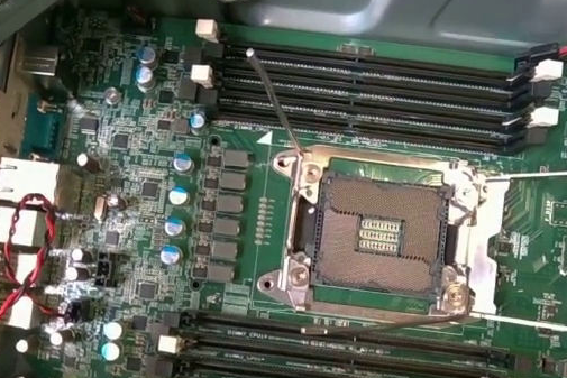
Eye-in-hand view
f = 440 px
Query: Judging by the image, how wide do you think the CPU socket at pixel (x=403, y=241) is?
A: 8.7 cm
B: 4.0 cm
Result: A
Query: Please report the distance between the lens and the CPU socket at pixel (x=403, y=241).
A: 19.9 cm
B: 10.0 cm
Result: A
